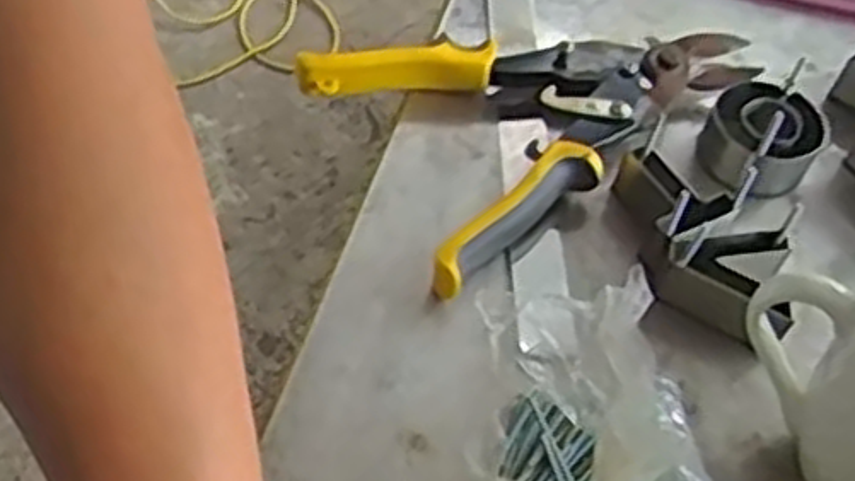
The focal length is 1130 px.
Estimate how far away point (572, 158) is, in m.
0.569
